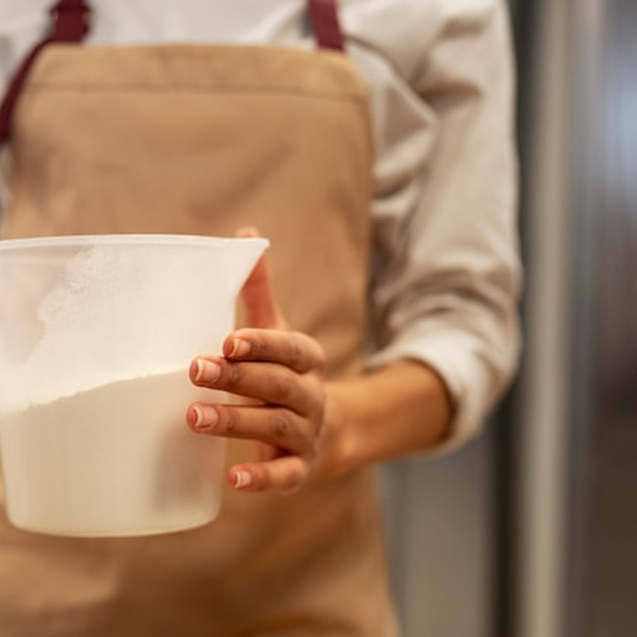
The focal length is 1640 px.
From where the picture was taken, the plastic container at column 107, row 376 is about 32.9 in away.
